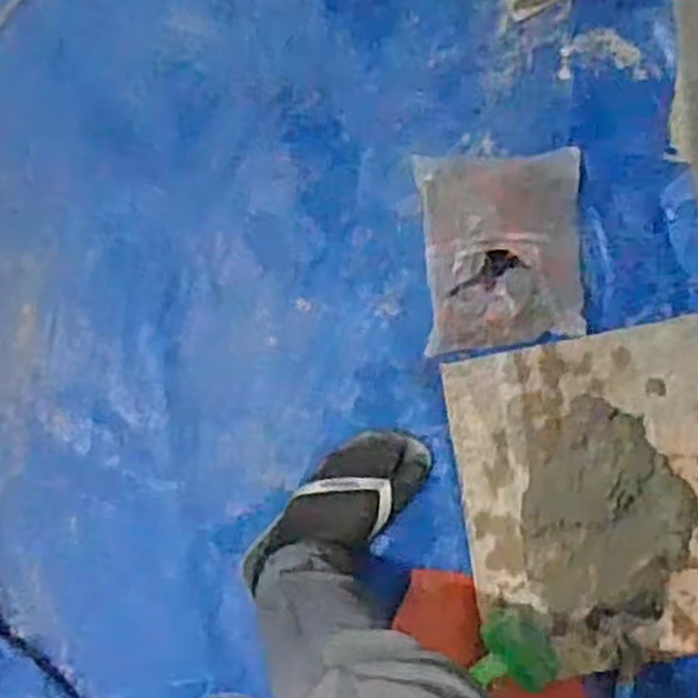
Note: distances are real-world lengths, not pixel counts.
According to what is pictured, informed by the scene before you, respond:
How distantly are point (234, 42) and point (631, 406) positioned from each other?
66.1 cm

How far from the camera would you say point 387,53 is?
1.171 meters

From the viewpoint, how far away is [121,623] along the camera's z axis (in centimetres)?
120.8

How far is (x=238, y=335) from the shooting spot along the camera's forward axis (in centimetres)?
119.3

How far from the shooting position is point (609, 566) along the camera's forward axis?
45.60 inches

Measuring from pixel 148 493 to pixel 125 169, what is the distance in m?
0.403

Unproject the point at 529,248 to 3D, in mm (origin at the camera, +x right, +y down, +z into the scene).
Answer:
(219, -119, 1124)

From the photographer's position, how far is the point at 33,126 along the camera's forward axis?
1.196 metres

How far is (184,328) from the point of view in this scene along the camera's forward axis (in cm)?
119.5

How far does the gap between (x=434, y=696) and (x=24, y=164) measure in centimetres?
84.7

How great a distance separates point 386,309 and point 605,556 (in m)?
0.422

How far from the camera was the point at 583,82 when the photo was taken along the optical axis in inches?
46.05

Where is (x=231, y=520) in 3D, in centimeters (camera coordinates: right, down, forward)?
(-15.0, 22.4, 120.5)

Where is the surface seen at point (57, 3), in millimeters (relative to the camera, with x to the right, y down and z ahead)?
(-347, -411, 1203)

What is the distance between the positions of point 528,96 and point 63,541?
81.1 cm

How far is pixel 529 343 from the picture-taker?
1140 mm

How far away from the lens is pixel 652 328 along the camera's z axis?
1.148 metres

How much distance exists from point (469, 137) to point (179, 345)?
445 millimetres
